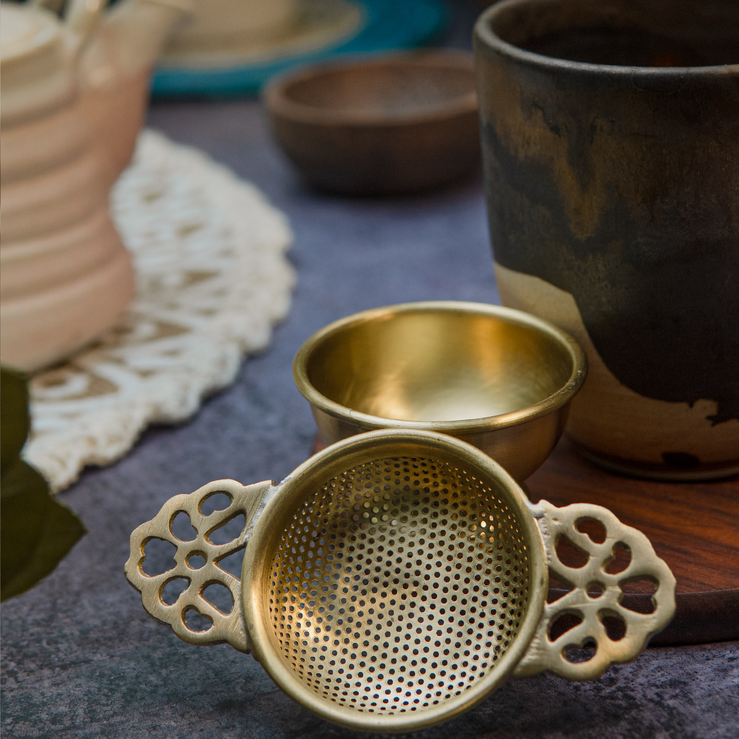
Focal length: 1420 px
Quick one: depth of the brass tea strainer? In cm, please. Round it. Use a full sentence.
The brass tea strainer appears at a camera distance of 30 centimetres.
depth of the small wooden bowl seen at (380, 122)
In cm, please. Round it. Use a full sentence.
Seen from the camera, the small wooden bowl seen at (380, 122) lies at a depth of 55 centimetres.
How far is the brass resting bowl seen at (445, 376) from me, looking through this camera? In cm, please. Round it. Use a full sentence.
Relative to the camera, the brass resting bowl seen at (445, 376) sits at a depth of 37 centimetres.
distance from camera to the point at (37, 615)? In cm, please. Round it. Use a full sentence.
The distance between the lens and the point at (37, 615) is 34 centimetres.
Guess how far the point at (194, 351) is from the lens. In cm, please. Round it. Use a full sentence.
The camera is separated from the point at (194, 351) by 45 centimetres.
The brass resting bowl seen at (445, 376) from the brass tea strainer seen at (399, 581), distance? In cm, please. Round it. Use a full sentence.
distance from the brass resting bowl seen at (445, 376) to the brass tea strainer seen at (399, 581) is roughly 8 centimetres
What's the camera's distance to the point at (431, 381)? In cm, please. Round it. Use a full sentence.
The z-distance from the camera to the point at (431, 381) is 37 centimetres.
